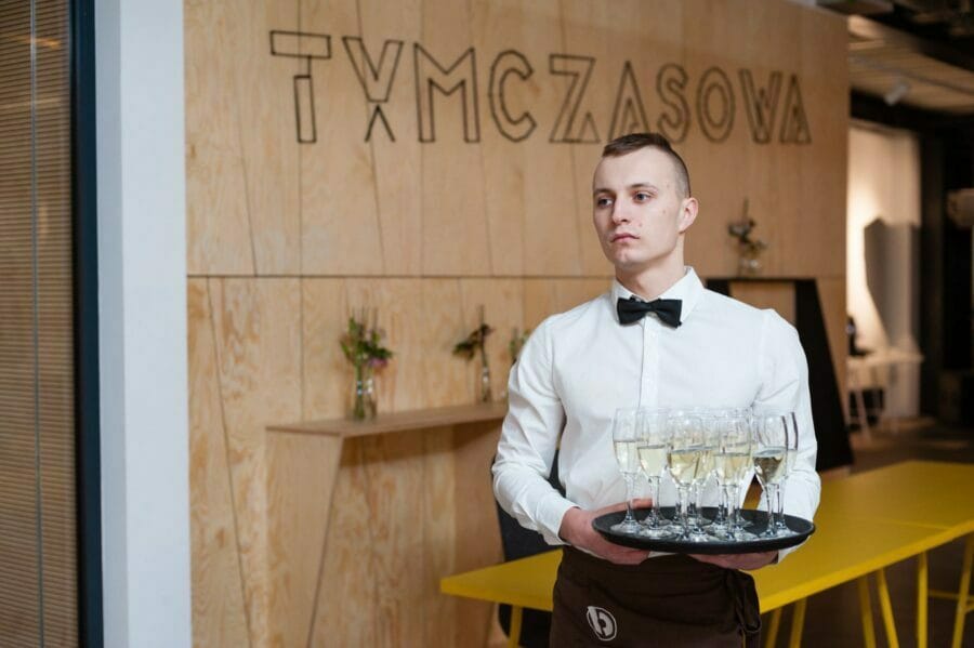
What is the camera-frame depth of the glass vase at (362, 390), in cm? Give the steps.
Edges: (368, 367), (363, 421)
Physical size across the view ≈ 19.6 cm
Size in the image = √((368 − 363)² + (421 − 367)²) = 54 px
Focal length ≈ 1240 px
Distance = focal length × physical size ÷ size in the image = 1240 × 19.6 ÷ 54 = 450.1 cm
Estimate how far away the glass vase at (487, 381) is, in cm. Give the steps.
Edges: (485, 361), (486, 402)
Physical size across the view ≈ 17.1 cm
Size in the image = √((486 − 485)² + (402 − 361)²) = 41 px
Distance = focal length × physical size ÷ size in the image = 1240 × 17.1 ÷ 41 = 517.2 cm
